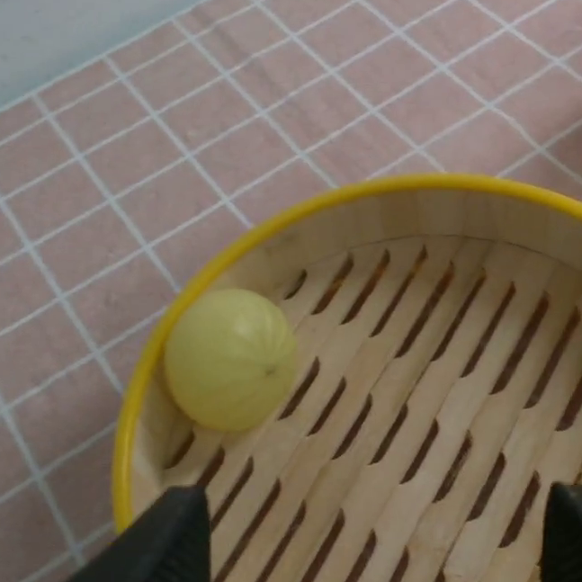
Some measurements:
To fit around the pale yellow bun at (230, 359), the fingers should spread 0.05 metres.
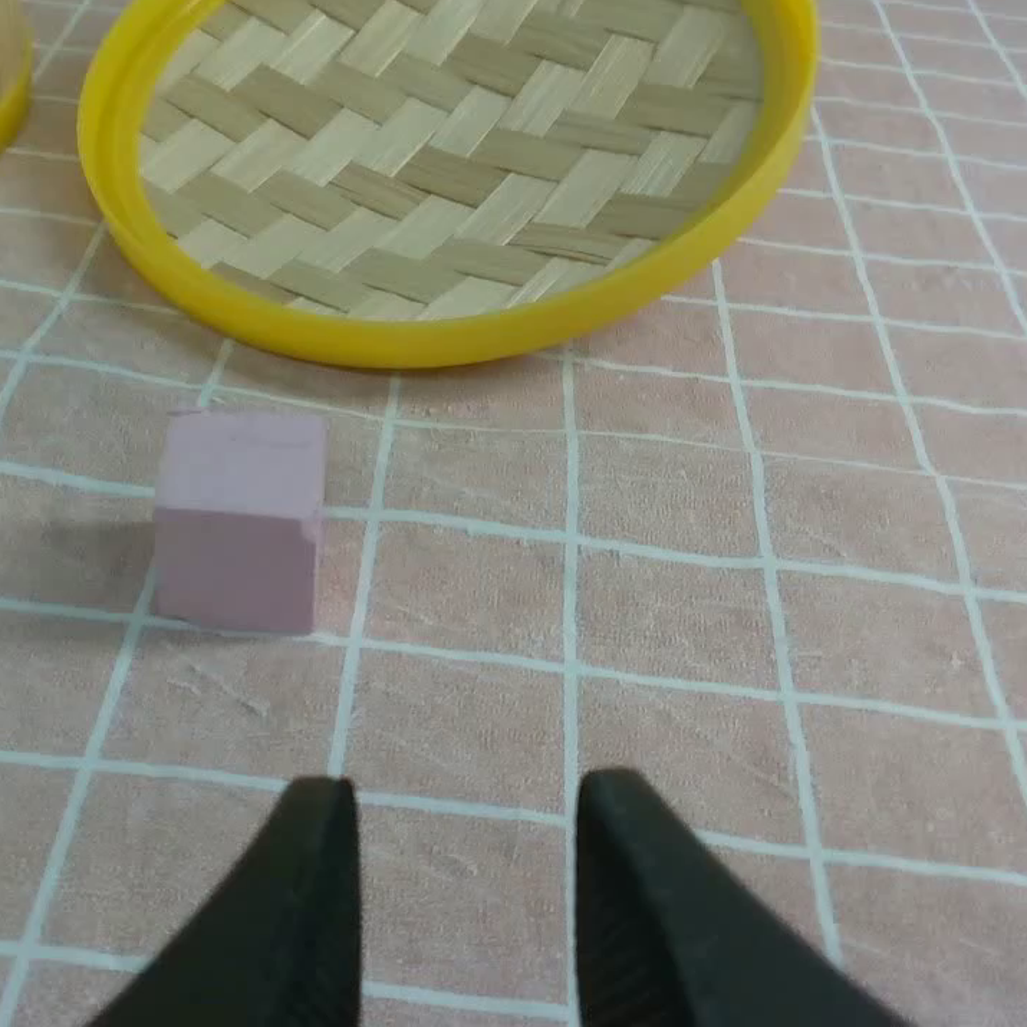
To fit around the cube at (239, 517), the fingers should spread 0.03 metres.
